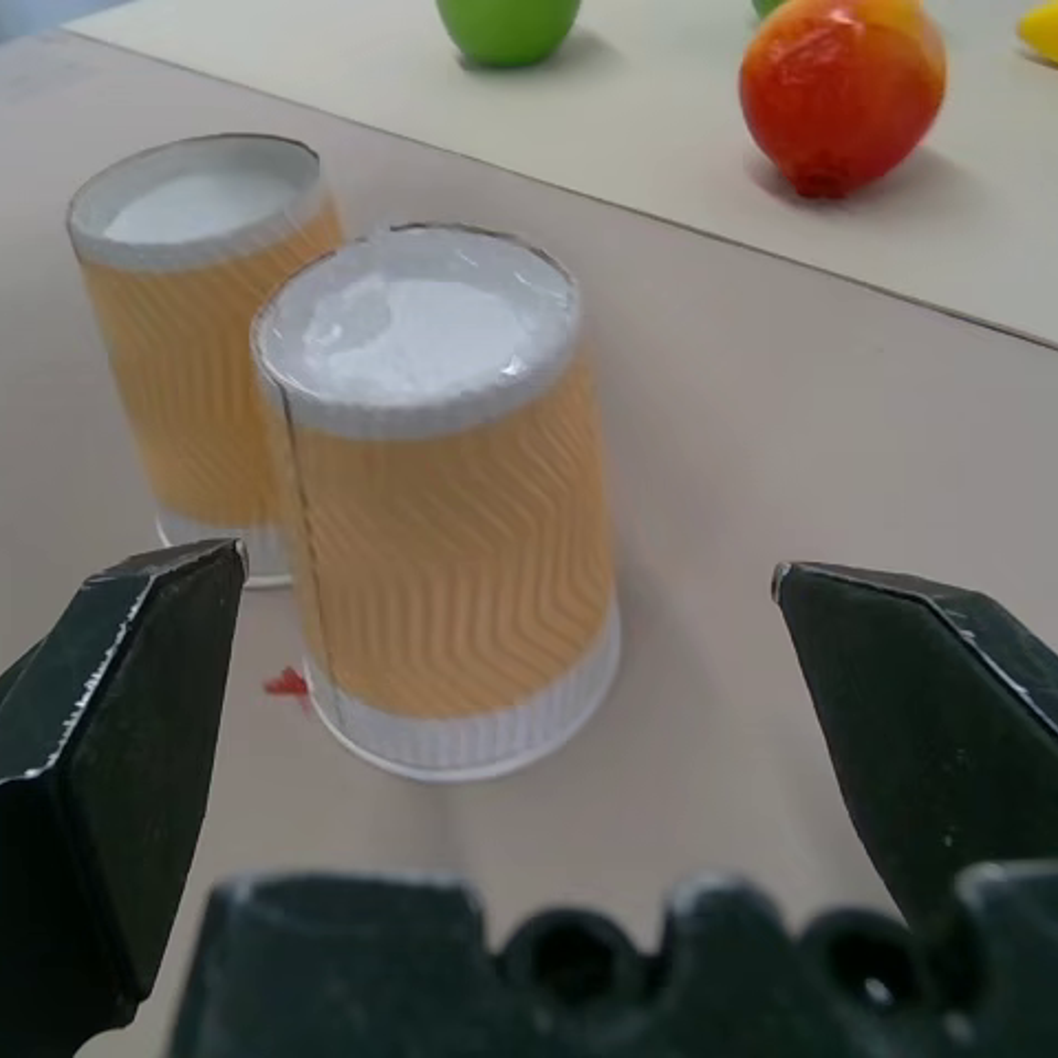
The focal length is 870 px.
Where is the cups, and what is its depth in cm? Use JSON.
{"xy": [444, 516], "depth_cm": 14.2}
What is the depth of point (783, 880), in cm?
15.7
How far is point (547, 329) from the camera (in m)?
0.143
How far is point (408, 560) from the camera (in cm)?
14.7
